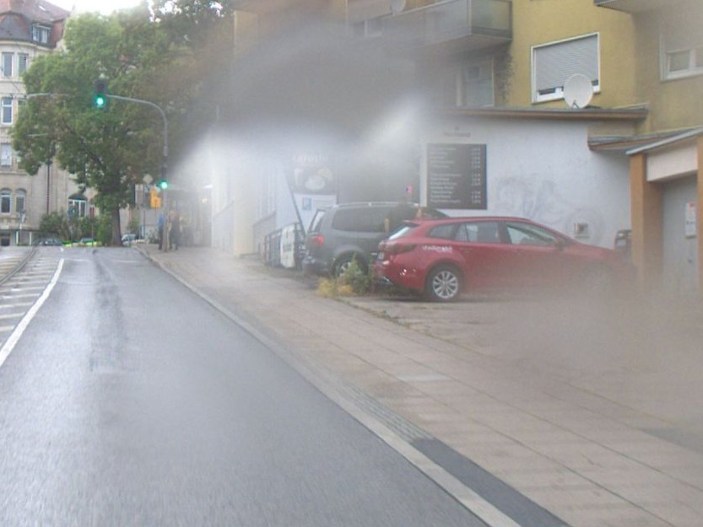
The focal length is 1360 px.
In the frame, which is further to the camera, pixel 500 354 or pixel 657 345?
pixel 657 345

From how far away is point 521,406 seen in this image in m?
11.0

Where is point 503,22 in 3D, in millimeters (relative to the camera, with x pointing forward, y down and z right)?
(38335, -6372, 4175)

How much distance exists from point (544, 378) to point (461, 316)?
691 cm

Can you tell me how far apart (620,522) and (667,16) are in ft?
94.6

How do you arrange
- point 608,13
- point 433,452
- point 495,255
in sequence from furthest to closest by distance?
1. point 608,13
2. point 495,255
3. point 433,452

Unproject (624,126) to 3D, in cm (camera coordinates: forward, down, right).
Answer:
(3490, -325, 673)

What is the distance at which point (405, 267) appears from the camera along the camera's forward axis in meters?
24.0

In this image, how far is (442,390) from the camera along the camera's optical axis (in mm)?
11976

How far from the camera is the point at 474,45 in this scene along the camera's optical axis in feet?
130

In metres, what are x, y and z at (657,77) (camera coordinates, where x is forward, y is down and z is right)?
(34.50, -4.36, 7.44)

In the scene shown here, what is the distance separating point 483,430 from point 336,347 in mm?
6023

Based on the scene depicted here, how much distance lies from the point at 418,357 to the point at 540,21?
24395 millimetres

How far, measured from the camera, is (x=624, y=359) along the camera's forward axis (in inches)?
552

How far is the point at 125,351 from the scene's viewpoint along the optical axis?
14.7m

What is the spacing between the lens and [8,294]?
76.2ft

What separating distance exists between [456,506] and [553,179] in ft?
91.0

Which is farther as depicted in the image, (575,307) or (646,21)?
(646,21)

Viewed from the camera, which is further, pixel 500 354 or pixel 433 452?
pixel 500 354

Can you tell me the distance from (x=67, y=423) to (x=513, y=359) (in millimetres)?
5975

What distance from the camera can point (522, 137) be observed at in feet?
113

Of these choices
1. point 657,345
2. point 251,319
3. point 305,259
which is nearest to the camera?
point 657,345

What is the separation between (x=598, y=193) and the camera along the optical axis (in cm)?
3475
